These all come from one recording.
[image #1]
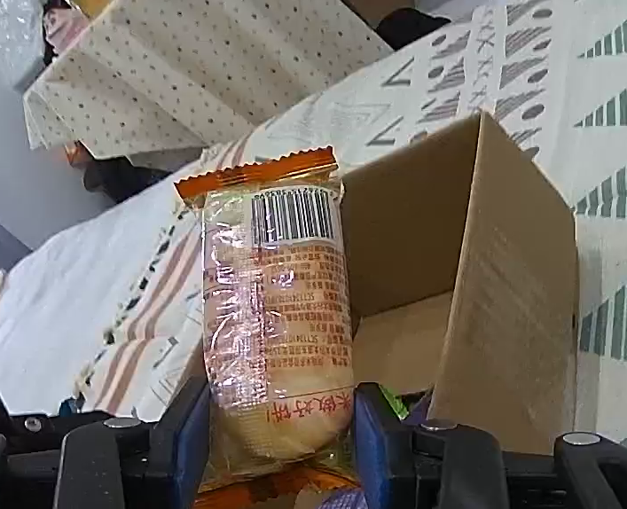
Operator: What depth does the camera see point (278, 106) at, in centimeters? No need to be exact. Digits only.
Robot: 98
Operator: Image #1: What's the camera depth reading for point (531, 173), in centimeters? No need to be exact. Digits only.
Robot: 28
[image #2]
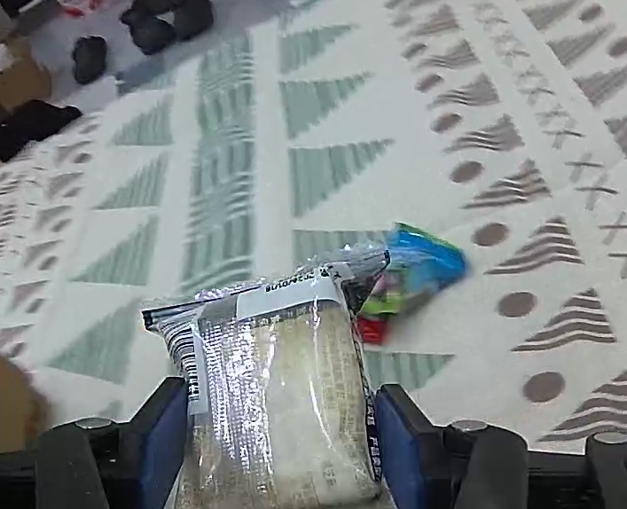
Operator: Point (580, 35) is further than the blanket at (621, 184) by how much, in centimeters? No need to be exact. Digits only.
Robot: 8
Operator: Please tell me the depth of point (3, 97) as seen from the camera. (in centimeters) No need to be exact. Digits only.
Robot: 195
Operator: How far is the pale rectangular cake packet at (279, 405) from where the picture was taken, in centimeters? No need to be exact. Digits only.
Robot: 13
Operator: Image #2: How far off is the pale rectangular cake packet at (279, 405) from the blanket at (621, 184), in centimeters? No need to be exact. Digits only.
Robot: 24
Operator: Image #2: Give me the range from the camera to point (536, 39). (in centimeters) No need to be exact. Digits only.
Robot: 40
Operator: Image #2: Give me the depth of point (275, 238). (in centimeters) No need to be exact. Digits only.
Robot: 39
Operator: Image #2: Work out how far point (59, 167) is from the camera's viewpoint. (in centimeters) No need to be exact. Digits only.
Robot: 60
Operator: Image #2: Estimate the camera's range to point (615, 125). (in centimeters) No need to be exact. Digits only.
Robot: 32
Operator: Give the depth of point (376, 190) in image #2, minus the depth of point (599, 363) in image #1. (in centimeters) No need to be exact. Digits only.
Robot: 11
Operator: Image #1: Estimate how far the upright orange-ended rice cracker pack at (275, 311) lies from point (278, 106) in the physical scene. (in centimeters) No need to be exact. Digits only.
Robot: 88
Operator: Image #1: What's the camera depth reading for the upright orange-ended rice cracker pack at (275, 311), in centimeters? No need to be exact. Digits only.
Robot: 14
